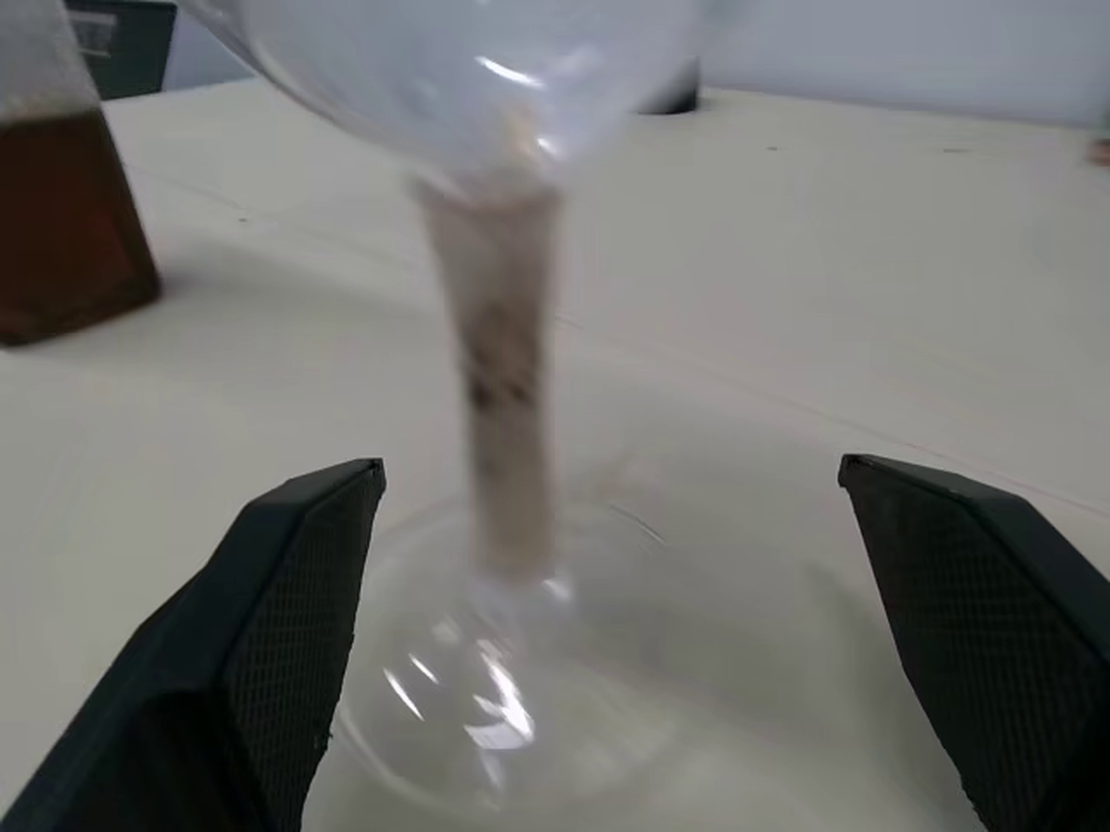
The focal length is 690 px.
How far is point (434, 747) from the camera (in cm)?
11.8
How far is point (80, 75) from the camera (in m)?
0.225
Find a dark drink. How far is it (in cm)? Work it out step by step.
Position in the image: (75, 293)
Endpoints: (50, 118), (81, 327)
Apparent size = √((81 − 50)² + (327 − 118)²) = 211 px
True size ≈ 7.2 cm
Distance from the camera = focal length × true size ÷ apparent size = 690 × 7.2 ÷ 211 = 23.5 cm
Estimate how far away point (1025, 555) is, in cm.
6.6
